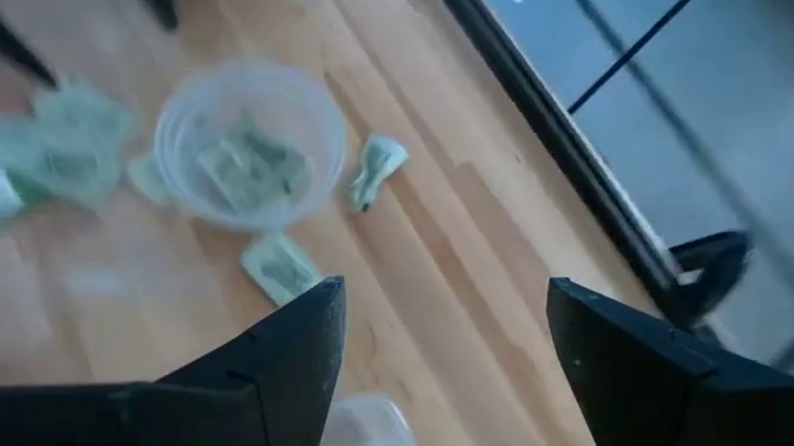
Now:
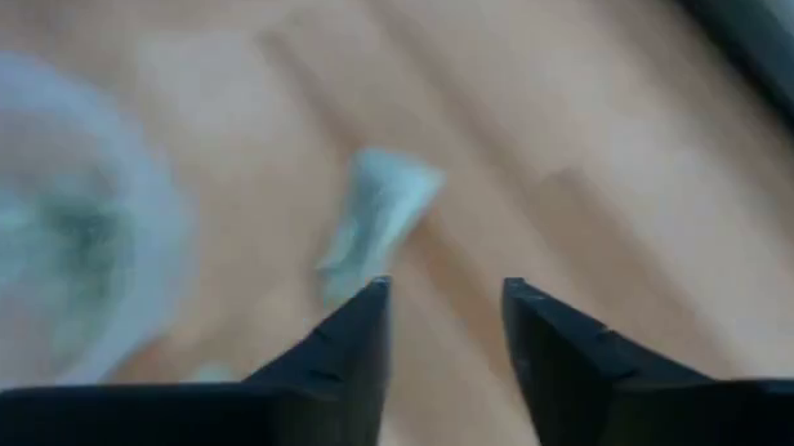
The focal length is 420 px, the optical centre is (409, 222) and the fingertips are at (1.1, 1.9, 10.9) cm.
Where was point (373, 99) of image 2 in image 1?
[379, 111]
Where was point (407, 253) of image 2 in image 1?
[389, 186]
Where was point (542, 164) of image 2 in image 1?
[456, 157]
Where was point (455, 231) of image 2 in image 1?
[414, 179]
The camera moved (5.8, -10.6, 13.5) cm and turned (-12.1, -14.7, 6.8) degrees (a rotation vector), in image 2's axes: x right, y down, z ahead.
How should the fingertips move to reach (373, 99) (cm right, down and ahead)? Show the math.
Match in image 1: (379, 111)
Lens distortion: small
With the camera's turn undone = (379, 111) rotated by (12.1, 14.7, -6.8) degrees = (470, 5)
Parallax in x = 470 - 373 = 97 px
Pixels from centre = 470 - 409 = 61 px
Depth = (focal length × move right - pixels from centre × move ahead) / parallax = (420 × 5.8 - 61 × 13.5) / 97 = (2436 - 823.5) / 97 = 1612.5 / 97 = 16.6 cm
Right of the camera = (x - centre x) × depth / focal length = (373 - 409) × 16.6 / 420 = -1.4 cm
Down from the camera = (y - centre y) × depth / focal length = (99 - 222) × 16.6 / 420 = -4.9 cm
Offset = (right, down, depth) - fingertips = (-1.4, -4.9, 16.6) - (1.1, 1.9, 10.9) = (-2.5, -6.8, 5.7) cm
Would the fingertips close on that exact spot? no
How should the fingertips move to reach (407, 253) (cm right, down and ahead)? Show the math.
Match in image 1: (389, 186)
Lens distortion: small
With the camera's turn undone = (389, 186) rotated by (12.1, 14.7, -6.8) degrees = (490, 88)
Parallax in y = 88 - 253 = -165 px
Pixels from centre = 88 - 222 = -134 px
Depth = (focal length × move down - pixels from centre × move ahead) / parallax = (420 × (-10.6) - (-134) × 13.5) / (-165) = (-4452 - (-1809)) / (-165) = -2643 / (-165) = 16.0 cm
Right of the camera = (x - centre x) × depth / focal length = (407 - 409) × 16.0 / 420 = -0.1 cm
Down from the camera = (y - centre y) × depth / focal length = (253 - 222) × 16.0 / 420 = 1.2 cm
Offset = (right, down, depth) - fingertips = (-0.1, 1.2, 16.0) - (1.1, 1.9, 10.9) = (-1.2, -0.7, 5.1) cm
Would the fingertips close on that exact spot? no
